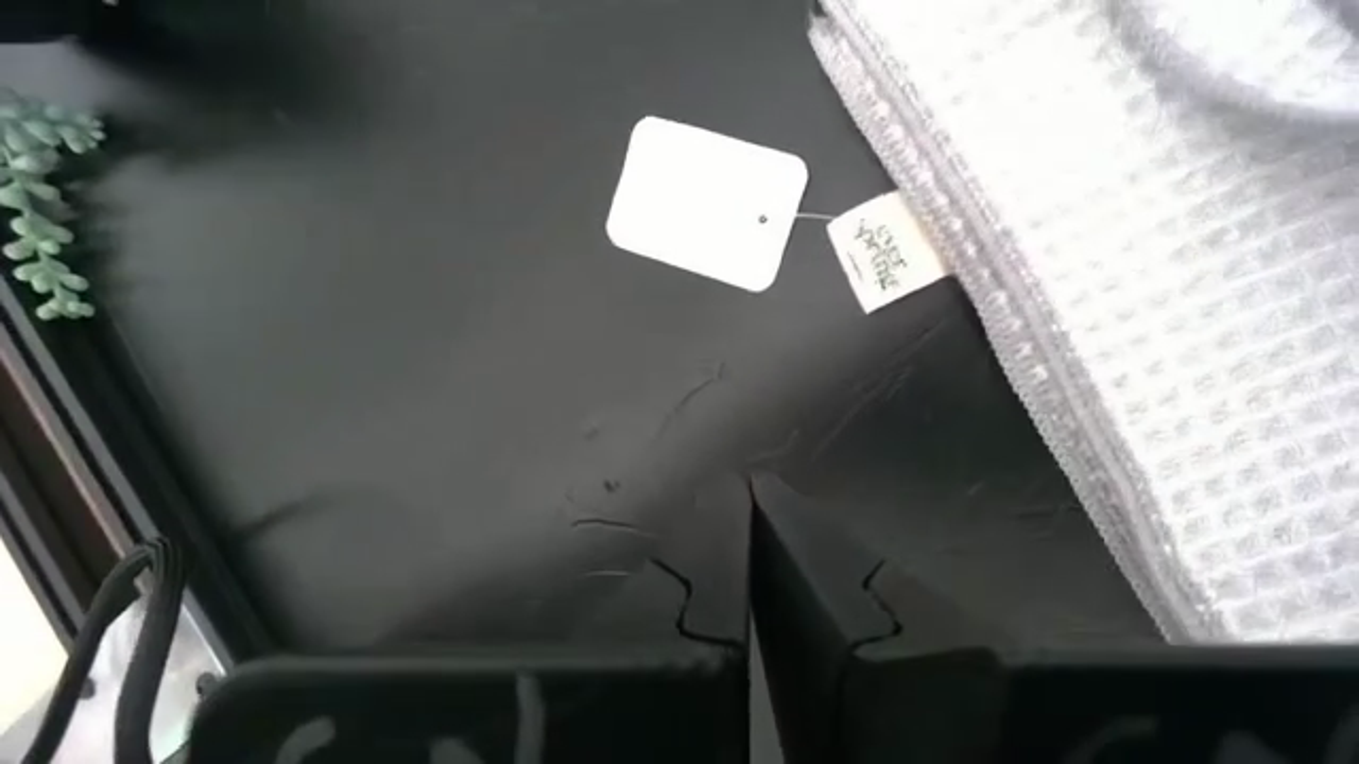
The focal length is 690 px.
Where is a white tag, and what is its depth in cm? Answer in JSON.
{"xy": [710, 187], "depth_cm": 18.0}
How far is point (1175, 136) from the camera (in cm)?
14.7
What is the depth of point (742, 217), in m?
0.178
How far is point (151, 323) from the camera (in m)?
0.253
